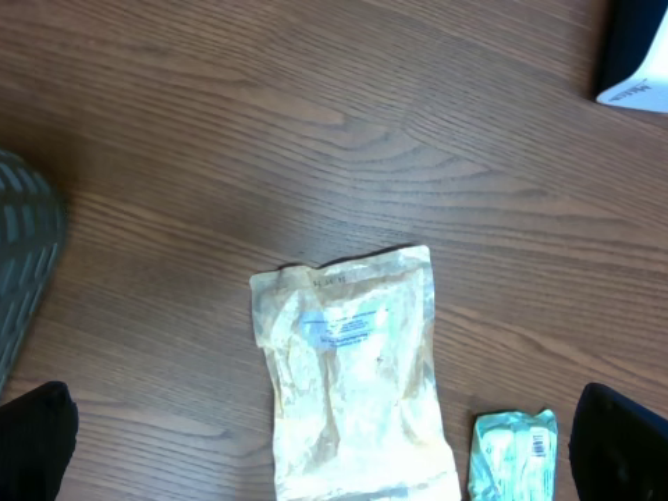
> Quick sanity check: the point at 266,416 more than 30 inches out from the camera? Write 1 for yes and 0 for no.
0
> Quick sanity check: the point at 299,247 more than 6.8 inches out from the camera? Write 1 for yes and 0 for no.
1
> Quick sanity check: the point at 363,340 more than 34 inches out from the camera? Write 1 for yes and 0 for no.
0
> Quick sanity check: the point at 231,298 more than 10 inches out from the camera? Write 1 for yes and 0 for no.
1
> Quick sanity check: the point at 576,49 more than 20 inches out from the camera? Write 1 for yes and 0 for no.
0
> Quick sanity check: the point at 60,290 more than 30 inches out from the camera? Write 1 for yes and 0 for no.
0
